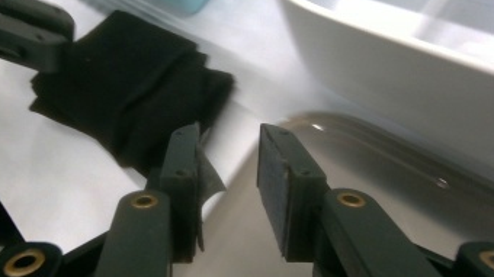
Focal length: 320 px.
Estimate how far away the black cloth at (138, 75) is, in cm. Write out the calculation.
True span ≈ 8.7 cm
Edges: (98, 140), (167, 30)
Apparent span = √((167 − 98)² + (140 − 30)²) = 130 px
Distance from the camera = focal length × true span ÷ apparent span = 320 × 8.7 ÷ 130 = 21.4 cm
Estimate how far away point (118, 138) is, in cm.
19.8
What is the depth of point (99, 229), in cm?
19.6
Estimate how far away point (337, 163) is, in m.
0.150
